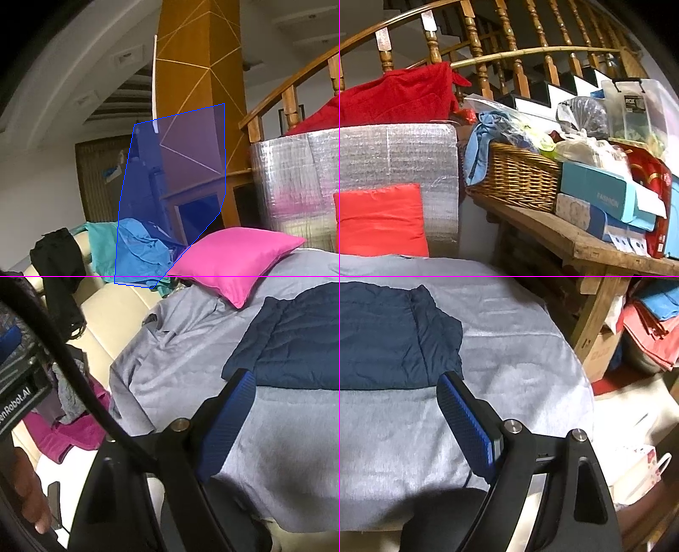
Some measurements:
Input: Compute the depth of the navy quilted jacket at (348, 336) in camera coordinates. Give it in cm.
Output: Its depth is about 52.0 centimetres.
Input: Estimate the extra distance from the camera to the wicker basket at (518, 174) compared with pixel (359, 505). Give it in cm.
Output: 33.7 centimetres behind.
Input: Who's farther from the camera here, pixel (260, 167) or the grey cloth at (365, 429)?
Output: Farther: pixel (260, 167)
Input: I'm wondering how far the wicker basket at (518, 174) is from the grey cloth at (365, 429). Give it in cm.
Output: It's about 85.8 centimetres.
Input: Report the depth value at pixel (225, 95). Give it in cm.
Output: Estimated at 89.6 centimetres.
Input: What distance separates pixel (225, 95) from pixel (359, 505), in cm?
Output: About 156.5 centimetres, straight-line.
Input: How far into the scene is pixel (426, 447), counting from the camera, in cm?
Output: It's roughly 35.4 centimetres from the lens.
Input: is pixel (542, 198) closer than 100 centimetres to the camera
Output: yes
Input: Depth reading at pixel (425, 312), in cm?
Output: Approximately 57.0 centimetres.
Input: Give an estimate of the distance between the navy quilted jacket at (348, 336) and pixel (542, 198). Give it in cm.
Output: I get 78.1 centimetres.
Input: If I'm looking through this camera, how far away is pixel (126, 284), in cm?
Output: Depth: 70.8 centimetres.
